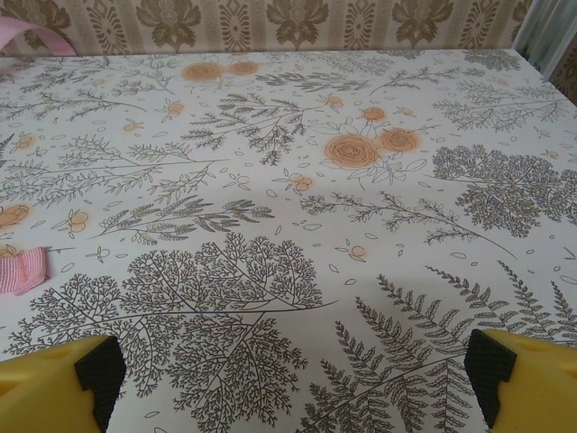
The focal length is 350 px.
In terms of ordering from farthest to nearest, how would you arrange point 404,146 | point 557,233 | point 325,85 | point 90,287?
point 325,85 → point 404,146 → point 557,233 → point 90,287

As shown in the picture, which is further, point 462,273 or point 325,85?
point 325,85

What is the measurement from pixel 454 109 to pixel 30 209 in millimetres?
336

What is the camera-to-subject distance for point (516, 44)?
0.418 m

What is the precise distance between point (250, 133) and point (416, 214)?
0.466 ft

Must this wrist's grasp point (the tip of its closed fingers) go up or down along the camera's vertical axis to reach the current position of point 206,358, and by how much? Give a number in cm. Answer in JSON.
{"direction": "down", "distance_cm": 3.2}

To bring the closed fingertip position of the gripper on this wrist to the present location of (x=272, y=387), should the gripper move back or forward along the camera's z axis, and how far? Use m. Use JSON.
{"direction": "forward", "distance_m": 0.064}

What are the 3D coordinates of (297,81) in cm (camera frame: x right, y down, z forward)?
(0.7, -12.9, 33.6)

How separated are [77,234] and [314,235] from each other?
14.5 cm

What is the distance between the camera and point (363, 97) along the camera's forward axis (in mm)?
318

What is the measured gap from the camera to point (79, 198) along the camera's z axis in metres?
0.233

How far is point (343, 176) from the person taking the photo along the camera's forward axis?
24.9cm

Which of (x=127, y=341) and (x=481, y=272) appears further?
(x=481, y=272)

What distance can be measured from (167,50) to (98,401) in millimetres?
415

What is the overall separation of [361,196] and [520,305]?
0.359ft

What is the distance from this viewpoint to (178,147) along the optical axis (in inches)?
10.59

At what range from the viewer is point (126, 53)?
16.10 inches

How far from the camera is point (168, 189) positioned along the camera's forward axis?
239mm

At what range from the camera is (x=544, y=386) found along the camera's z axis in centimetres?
6.7

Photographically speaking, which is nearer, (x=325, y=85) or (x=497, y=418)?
(x=497, y=418)

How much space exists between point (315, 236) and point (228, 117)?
14.2cm

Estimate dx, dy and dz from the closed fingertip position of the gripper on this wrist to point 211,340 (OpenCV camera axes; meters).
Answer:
(-0.040, 0.025, 0.078)

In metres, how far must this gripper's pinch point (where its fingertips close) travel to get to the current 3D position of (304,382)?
0.077

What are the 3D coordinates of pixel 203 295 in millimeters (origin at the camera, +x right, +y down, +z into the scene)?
(-47, 42, 187)

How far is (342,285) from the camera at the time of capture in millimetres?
192

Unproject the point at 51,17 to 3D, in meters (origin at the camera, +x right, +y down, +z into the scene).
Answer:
(-0.259, -0.215, 0.376)

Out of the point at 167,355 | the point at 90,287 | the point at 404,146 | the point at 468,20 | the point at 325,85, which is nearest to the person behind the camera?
the point at 167,355
